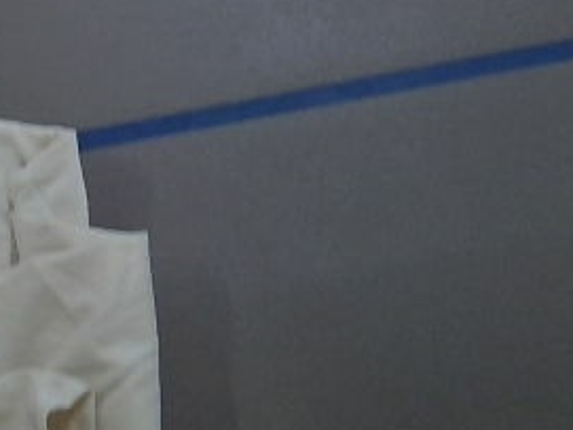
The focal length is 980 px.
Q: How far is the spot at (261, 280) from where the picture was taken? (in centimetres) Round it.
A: Somewhere near 40 cm.
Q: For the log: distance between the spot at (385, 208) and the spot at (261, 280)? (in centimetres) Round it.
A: About 6 cm apart.
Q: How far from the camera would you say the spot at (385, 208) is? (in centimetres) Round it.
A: The camera is 41 cm from the spot at (385, 208).
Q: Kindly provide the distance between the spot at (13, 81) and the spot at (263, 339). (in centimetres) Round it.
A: My estimate is 16 cm.
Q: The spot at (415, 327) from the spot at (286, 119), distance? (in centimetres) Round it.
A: roughly 10 cm
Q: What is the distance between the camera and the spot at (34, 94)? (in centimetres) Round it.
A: Looks like 42 cm.
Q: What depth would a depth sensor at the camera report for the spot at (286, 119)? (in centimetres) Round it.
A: I'd say 43 cm.
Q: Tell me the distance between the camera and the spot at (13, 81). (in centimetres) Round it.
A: Its depth is about 42 cm.
